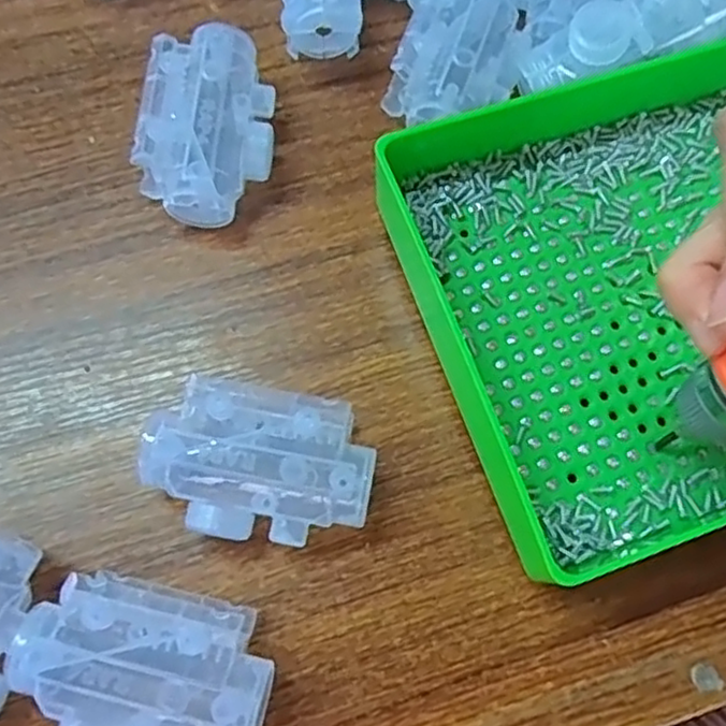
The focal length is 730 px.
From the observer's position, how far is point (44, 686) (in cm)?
19.3

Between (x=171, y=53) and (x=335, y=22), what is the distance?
0.06m

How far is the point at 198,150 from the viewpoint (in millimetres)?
248

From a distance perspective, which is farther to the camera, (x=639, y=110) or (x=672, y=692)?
(x=639, y=110)

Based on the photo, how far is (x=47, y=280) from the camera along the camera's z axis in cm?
25.7

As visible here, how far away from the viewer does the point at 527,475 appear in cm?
23.1

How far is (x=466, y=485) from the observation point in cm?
24.1

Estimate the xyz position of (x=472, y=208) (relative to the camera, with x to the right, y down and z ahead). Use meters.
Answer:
(0.038, -0.054, 0.257)

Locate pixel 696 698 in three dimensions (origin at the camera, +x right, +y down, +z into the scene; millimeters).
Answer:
(102, 103, 223)

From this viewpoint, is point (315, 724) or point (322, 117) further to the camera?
point (322, 117)

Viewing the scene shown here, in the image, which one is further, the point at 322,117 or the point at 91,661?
the point at 322,117

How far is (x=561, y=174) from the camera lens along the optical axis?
0.26 metres

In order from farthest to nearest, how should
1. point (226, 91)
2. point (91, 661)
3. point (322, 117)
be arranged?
point (322, 117) > point (226, 91) > point (91, 661)

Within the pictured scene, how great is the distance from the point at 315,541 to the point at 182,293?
3.87 inches

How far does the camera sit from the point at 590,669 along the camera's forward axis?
225 mm

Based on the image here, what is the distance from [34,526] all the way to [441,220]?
16.8 centimetres

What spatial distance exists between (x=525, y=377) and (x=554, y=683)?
0.312ft

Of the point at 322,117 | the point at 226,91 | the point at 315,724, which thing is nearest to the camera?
the point at 315,724

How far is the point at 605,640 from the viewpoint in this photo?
22.7 centimetres

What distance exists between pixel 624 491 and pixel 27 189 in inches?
9.21

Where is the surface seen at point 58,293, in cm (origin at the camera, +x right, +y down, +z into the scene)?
(-10.7, -2.4, 25.6)

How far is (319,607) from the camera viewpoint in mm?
227

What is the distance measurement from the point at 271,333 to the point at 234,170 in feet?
0.19
